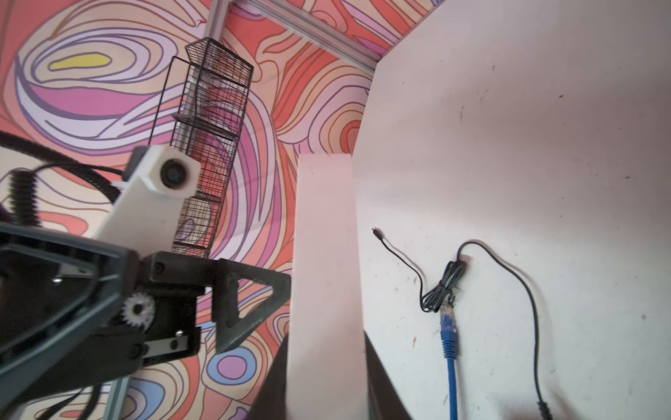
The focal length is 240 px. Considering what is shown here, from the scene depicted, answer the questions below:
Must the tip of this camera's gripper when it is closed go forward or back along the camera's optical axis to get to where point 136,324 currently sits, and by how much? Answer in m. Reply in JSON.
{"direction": "forward", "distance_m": 0.055}

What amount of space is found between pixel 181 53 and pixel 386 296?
60.6 centimetres

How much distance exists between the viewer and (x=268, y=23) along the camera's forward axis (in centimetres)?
55.6

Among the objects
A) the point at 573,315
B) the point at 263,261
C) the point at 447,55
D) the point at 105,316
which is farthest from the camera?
the point at 263,261

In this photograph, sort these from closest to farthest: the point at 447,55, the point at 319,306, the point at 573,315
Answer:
the point at 319,306 < the point at 573,315 < the point at 447,55

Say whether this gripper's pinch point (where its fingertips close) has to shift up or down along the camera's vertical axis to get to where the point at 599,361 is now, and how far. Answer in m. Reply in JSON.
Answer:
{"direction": "down", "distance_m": 0.035}

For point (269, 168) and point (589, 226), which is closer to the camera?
point (589, 226)

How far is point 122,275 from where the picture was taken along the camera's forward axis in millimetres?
96

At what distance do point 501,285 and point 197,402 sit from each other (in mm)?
722

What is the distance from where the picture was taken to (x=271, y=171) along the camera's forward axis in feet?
1.94

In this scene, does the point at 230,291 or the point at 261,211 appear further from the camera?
the point at 261,211

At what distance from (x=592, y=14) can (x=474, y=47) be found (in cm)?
12.0

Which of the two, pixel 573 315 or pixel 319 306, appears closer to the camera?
pixel 319 306

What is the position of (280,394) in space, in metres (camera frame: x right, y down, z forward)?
(-0.011, 0.047, 0.064)

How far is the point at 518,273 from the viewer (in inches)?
7.57

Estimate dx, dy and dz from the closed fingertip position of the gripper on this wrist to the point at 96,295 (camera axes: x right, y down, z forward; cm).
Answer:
(-9.1, -1.8, 0.1)

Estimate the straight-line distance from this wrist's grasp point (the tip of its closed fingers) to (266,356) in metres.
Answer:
0.64

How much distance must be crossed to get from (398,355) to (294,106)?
21.11 inches

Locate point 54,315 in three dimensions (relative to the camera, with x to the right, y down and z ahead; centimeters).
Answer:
(-12.0, 4.4, 10.5)

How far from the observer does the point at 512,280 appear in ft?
0.64

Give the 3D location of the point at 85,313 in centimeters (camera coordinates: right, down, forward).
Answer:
(-9.4, 3.9, 9.4)

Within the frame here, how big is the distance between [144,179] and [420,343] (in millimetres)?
300

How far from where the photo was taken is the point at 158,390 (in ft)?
1.83

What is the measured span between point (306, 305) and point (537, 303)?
0.20 m

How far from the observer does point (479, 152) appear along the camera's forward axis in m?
0.25

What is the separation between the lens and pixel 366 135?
1.760 feet

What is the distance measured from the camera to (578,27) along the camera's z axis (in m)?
0.20
